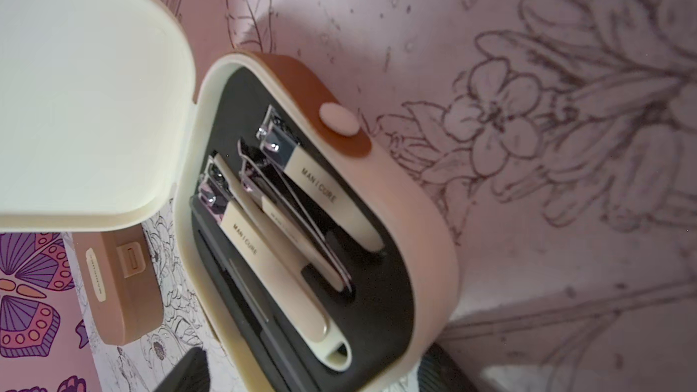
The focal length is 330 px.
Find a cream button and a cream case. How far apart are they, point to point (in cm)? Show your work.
Cream button: pixel (337, 117), depth ≈ 8.9 cm
Cream case: pixel (26, 118), depth ≈ 10.2 cm
Difference across the image ≈ 9.5 cm
Depth difference = 10.2 - 8.9 = 1.3 cm
Distance = √(difference across the image² + depth difference²) = √(9.5² + 1.3²) = 9.6 cm
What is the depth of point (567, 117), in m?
0.066
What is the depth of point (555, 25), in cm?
6.5
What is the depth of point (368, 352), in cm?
9.0
